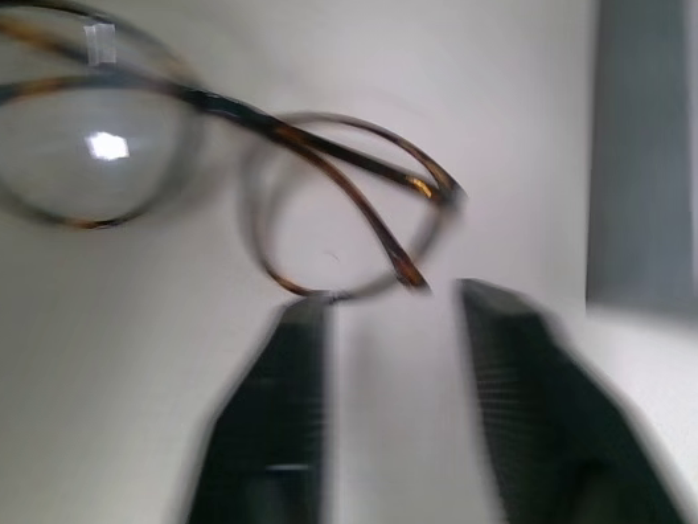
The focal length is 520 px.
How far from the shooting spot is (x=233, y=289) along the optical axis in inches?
5.27

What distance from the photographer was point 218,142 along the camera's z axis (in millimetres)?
143

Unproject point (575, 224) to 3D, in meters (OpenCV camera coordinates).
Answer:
(0.078, -0.013, 0.181)

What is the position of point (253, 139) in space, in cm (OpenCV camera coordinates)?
(-2.7, -3.4, 14.6)

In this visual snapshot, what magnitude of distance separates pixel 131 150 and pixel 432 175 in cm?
8.7

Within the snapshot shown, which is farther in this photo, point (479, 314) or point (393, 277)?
point (393, 277)

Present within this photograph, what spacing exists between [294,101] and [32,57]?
0.222ft

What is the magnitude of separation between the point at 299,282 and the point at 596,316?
102 mm

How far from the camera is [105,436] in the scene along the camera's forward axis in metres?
0.114

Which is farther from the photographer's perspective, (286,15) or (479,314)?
(286,15)

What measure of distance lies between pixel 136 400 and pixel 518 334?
8.7 cm

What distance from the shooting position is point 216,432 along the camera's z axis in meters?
0.064

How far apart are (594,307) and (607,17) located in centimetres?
11.4

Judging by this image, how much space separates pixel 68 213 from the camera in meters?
0.125

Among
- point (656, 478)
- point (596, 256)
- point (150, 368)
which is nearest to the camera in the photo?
point (656, 478)

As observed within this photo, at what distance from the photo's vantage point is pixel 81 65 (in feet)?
0.437

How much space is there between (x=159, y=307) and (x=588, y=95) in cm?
17.4

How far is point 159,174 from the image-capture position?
5.32 inches

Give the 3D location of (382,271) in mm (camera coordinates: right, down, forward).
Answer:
(10, 3, 147)

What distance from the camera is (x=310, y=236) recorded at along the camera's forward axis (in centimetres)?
14.5

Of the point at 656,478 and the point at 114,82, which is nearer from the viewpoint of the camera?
the point at 656,478

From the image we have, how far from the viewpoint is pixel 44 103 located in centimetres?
12.8

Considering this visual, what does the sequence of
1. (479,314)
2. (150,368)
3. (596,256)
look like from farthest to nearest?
(596,256), (150,368), (479,314)
